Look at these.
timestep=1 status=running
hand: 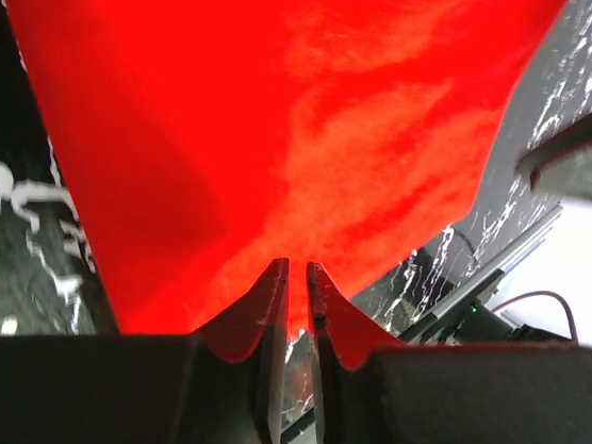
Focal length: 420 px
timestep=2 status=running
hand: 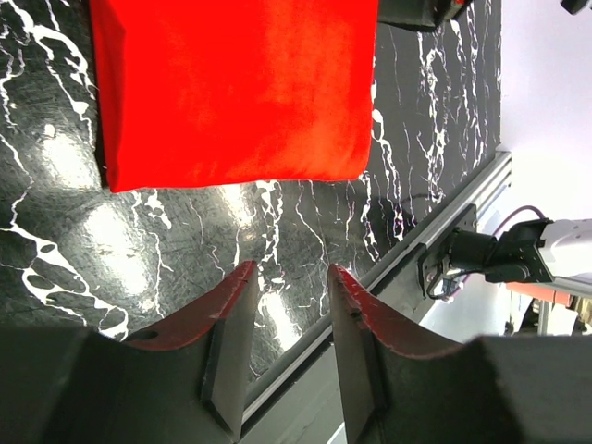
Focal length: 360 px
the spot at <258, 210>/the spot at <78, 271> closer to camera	the spot at <78, 271>
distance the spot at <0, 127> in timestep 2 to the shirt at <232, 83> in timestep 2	13.2 centimeters
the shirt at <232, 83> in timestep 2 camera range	24.3 centimeters
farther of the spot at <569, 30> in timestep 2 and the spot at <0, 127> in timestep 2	the spot at <569, 30> in timestep 2
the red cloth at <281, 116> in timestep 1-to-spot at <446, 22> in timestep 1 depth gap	3.8 centimeters
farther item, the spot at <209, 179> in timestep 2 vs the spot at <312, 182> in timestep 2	the spot at <312, 182> in timestep 2
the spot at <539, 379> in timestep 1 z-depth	3.2 centimeters
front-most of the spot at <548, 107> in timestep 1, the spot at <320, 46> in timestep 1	the spot at <320, 46> in timestep 1
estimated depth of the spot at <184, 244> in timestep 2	26.3 centimeters
